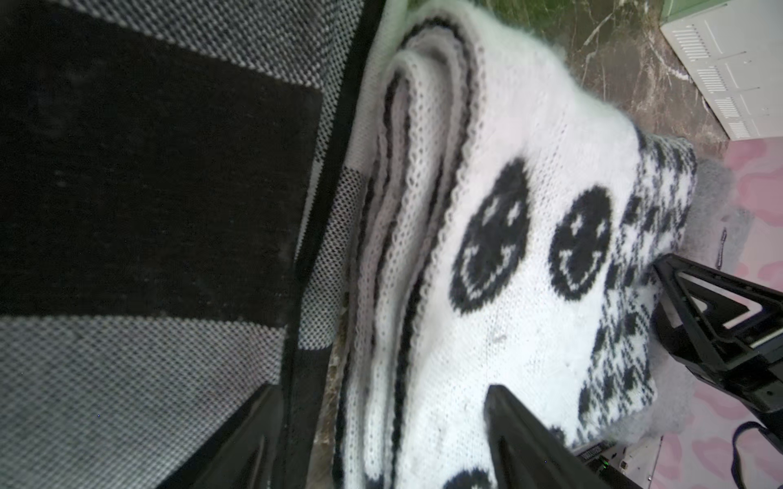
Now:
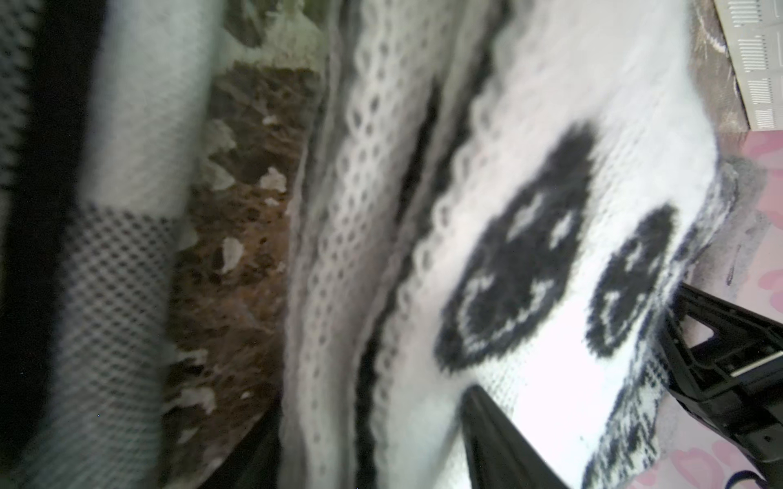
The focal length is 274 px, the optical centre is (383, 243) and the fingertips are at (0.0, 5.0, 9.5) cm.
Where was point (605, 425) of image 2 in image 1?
[590, 358]
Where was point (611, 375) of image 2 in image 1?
[584, 315]
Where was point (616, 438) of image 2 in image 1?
[610, 375]
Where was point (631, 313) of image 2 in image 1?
[591, 266]
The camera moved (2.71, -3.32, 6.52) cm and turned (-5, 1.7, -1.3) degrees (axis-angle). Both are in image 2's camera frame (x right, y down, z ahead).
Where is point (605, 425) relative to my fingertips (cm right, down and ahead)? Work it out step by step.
Match in image 1: (590, 358)
Lens distortion: small
Without the rotation = (590, 358) rotated by (5, -1.7, 1.3) degrees = (569, 333)
Shift in y = 333 - 425 = -92 px
Pixels from centre = 333 - 243 = 90 px
Depth = (focal length * move down - pixels from centre * move ahead) / shift = (274 * (-3.32) - 90 * 6.52) / (-92) = (-909.68 - 586.8) / (-92) = -1496.48 / (-92) = 16.3 cm
Right of the camera ~ 13.3 cm
Down from the camera ~ 10.2 cm
Offset = (right, down, depth) - fingertips = (13.3, 10.2, 16.3) - (0.0, 5.0, 9.5) = (13.3, 5.2, 6.8) cm
Is that point where the fingertips would close? no
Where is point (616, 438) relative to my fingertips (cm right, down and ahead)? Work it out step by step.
Match in image 1: (610, 375)
Lens distortion: small
Without the rotation = (610, 375) rotated by (5, -1.7, 1.3) degrees = (586, 349)
Shift in y = 349 - 438 = -89 px
Pixels from centre = 349 - 243 = 106 px
Depth = (focal length * move down - pixels from centre * move ahead) / shift = (274 * (-3.32) - 106 * 6.52) / (-89) = (-909.68 - 691.12) / (-89) = -1600.8 / (-89) = 18.0 cm
Right of the camera ~ 15.4 cm
Down from the camera ~ 12.0 cm
Offset = (right, down, depth) - fingertips = (15.4, 12.0, 18.0) - (0.0, 5.0, 9.5) = (15.4, 7.0, 8.5) cm
Is that point where the fingertips would close? no
